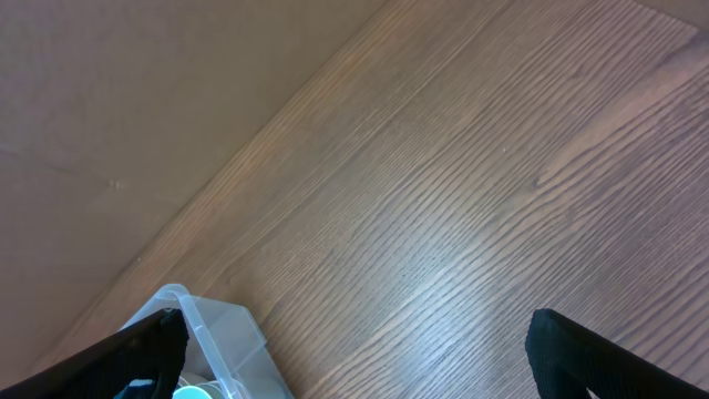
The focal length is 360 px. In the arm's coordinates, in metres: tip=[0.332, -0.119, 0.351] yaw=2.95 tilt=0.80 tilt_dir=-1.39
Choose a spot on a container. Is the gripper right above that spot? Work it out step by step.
Container: at (227, 356)
Spot straight below the gripper: (460, 316)
Gap right in the picture ≈ -0.236 m
Gap up in the picture ≈ -0.045 m
Picture right, in the arm's axes = (cos(yaw), sin(yaw)) = (cos(2.95), sin(2.95)) = (-0.982, 0.190)
Picture up, in the arm's axes = (-sin(yaw), cos(yaw)) = (-0.190, -0.982)
Move = gap right · picture right + gap up · picture up = -0.236 · (-0.982, 0.190) + (-0.045) · (-0.190, -0.982) = (0.240, -0.001) m
Target = tip + move = (0.332, -0.119) + (0.240, -0.001) = (0.572, -0.120) m
Length of the move = √(0.240² + (-0.001)²) = 0.240 m
Lined up (within 0.02 m)? 0.240 ≥ 0.02, so no
